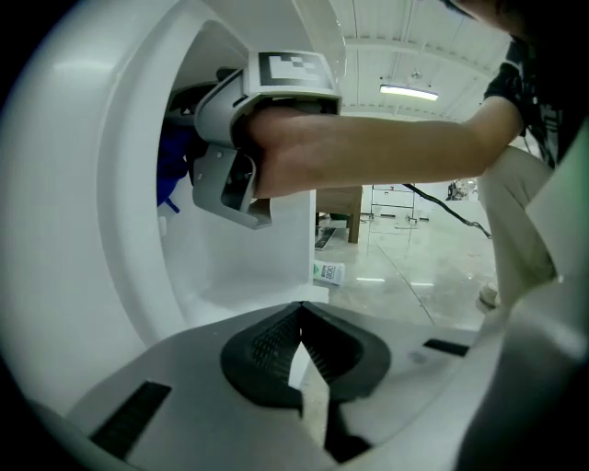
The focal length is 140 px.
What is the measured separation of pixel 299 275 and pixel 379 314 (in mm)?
211

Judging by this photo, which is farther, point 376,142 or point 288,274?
point 288,274

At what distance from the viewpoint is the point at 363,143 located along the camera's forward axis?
8.9cm

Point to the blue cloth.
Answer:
(171, 174)

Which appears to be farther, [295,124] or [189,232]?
[189,232]

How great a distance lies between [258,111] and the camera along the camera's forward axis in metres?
0.091

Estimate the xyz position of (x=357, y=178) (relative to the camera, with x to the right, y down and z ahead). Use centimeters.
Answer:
(4.9, -4.6, 10.2)

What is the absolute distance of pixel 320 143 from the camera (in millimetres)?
95

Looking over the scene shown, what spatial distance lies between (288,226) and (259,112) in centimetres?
19.3

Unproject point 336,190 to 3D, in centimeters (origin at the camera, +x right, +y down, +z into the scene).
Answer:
(26.6, -29.2, 87.9)

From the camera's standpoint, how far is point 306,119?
0.089 metres

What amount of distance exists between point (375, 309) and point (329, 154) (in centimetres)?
34.5

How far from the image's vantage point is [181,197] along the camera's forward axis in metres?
0.171

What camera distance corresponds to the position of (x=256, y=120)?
0.092 meters

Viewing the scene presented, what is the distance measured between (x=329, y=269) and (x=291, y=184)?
33.9 centimetres

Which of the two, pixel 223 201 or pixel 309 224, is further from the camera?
pixel 309 224

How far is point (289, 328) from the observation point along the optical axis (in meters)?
0.069

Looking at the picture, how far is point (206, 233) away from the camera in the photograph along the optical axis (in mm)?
220
